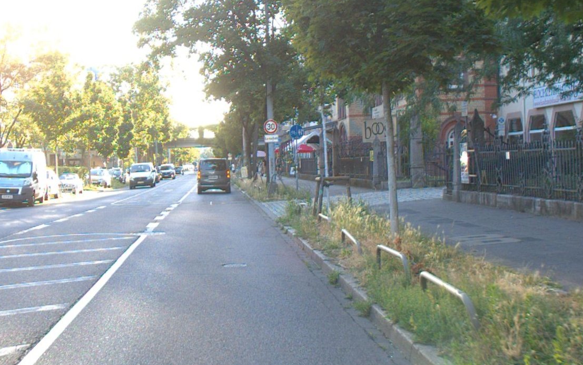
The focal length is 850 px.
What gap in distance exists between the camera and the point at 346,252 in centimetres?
1240

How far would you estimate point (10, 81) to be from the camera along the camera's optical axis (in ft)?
213

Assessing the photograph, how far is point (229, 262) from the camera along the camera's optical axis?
13.2 meters

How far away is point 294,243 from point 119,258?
3.82 metres

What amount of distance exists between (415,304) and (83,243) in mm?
10232

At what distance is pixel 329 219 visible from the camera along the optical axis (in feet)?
50.3

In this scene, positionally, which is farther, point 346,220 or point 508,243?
point 346,220

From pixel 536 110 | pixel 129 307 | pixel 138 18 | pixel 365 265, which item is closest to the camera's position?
pixel 129 307

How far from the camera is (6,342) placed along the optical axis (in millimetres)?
7262

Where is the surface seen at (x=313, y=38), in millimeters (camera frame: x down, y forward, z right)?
(-1872, 11624, 292)

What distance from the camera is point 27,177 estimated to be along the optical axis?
37.9 meters

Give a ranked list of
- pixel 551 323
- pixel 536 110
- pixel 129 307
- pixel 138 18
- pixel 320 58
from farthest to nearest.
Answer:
1. pixel 536 110
2. pixel 138 18
3. pixel 320 58
4. pixel 129 307
5. pixel 551 323

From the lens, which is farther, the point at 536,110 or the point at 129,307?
the point at 536,110

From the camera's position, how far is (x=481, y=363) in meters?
5.96

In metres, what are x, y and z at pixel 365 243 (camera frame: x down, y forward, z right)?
(0.82, 12.23, 1.05)

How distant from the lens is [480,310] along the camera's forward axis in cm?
714

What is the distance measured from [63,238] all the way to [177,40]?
64.3 feet

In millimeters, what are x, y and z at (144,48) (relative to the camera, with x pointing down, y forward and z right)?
(-5599, 36746, -6424)

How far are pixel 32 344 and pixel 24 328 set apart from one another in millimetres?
766

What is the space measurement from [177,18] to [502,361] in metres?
32.2

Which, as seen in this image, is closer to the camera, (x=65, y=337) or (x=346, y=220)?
(x=65, y=337)

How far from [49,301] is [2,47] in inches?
2309

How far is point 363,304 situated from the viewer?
9021 mm
